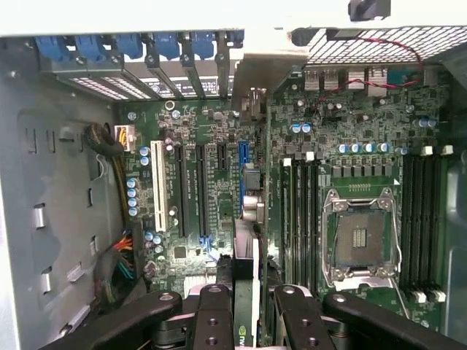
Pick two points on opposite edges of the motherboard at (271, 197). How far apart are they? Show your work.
Physical size ≈ 31.3 cm
Edges: (127, 189), (441, 207)
Size in the image = √((441 − 127)² + (207 − 189)²) = 315 px
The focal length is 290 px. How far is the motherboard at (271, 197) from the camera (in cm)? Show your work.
Depth = focal length × physical size ÷ size in the image = 290 × 31.3 ÷ 315 = 28.8 cm
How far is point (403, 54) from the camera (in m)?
0.218
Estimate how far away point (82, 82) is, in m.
0.187
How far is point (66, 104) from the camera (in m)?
0.193
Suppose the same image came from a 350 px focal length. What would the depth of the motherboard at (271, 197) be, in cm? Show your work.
Depth = focal length × physical size ÷ size in the image = 350 × 31.3 ÷ 315 = 34.8 cm
